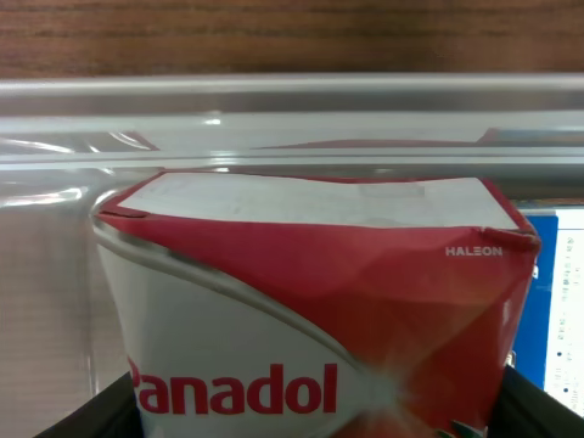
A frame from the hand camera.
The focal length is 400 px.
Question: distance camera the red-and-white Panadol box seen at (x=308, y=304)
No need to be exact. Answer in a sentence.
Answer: The red-and-white Panadol box seen at (x=308, y=304) has a depth from the camera of 0.06 m.

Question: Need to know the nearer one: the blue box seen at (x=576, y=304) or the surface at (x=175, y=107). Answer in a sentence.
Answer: Depth-wise, of the blue box seen at (x=576, y=304) and the surface at (x=175, y=107), the nearer is the blue box seen at (x=576, y=304).

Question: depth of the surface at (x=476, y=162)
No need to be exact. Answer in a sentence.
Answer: The scene depth at the surface at (x=476, y=162) is 0.13 m.

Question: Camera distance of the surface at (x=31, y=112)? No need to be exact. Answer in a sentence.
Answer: The surface at (x=31, y=112) is at a depth of 0.14 m.

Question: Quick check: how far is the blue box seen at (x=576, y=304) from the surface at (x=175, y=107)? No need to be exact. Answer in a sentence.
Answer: A straight line from the blue box seen at (x=576, y=304) to the surface at (x=175, y=107) would be 0.14 m long.

